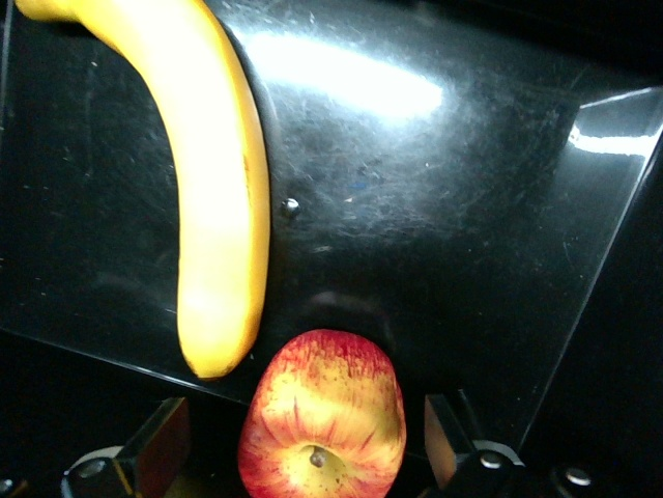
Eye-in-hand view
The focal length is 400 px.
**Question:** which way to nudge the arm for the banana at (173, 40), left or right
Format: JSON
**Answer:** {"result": "left"}

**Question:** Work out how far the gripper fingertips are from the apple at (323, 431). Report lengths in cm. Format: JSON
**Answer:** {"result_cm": 2.2}

